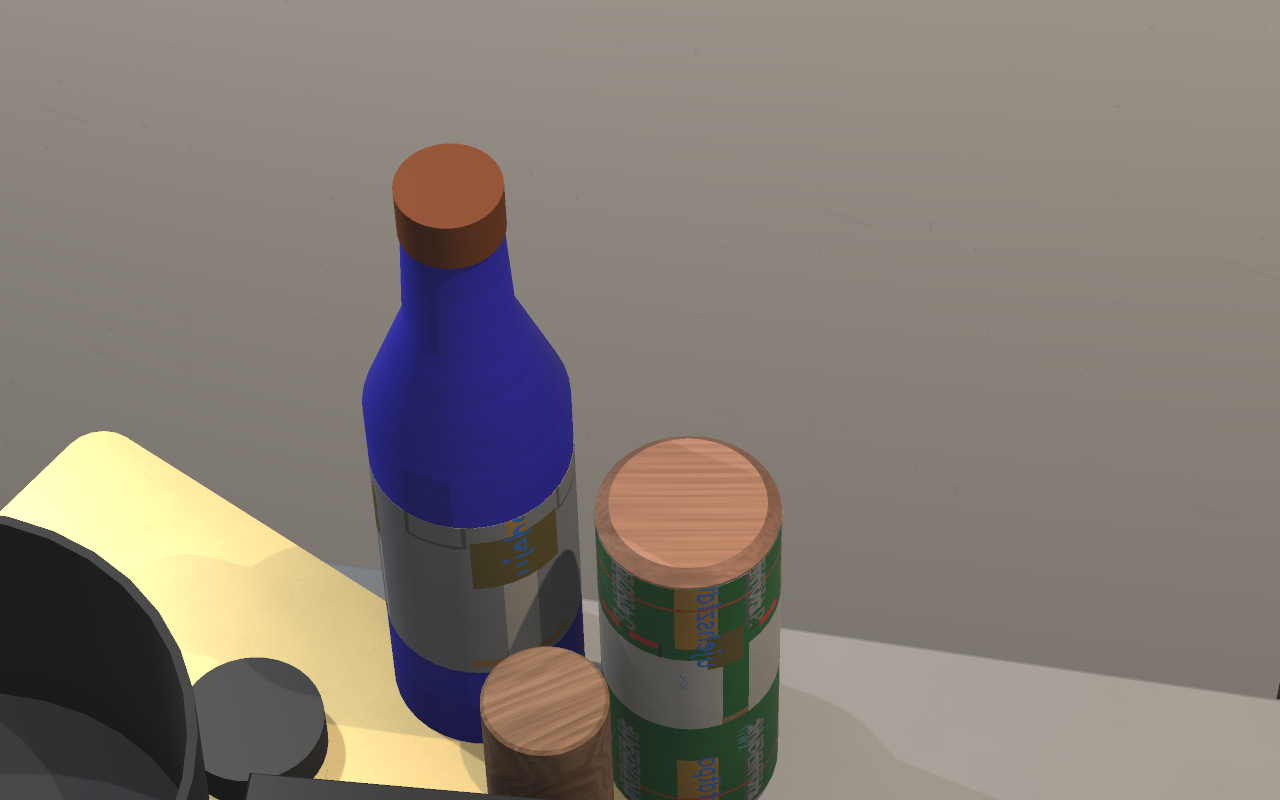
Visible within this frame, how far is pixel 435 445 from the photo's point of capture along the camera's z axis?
110.3cm

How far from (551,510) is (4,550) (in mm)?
165

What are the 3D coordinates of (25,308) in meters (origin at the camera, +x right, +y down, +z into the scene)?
(-0.270, -0.040, 1.732)

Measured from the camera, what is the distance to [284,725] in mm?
1206

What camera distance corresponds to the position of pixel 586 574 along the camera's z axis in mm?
1815

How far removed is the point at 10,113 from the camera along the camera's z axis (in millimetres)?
1626

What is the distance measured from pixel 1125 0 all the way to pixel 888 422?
28.8 centimetres

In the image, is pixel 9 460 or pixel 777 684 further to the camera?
pixel 9 460

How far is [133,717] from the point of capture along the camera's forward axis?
1.202 meters

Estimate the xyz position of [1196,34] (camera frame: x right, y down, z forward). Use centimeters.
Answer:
(20.6, -13.5, 145.8)

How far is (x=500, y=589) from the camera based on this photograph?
1.153m

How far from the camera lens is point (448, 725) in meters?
1.215

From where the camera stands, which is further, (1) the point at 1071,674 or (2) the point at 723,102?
(2) the point at 723,102

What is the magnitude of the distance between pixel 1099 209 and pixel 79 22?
1.352 ft

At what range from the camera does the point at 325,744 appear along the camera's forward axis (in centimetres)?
121.3

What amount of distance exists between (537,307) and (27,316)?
0.239 m

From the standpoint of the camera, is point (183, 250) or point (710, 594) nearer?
point (710, 594)
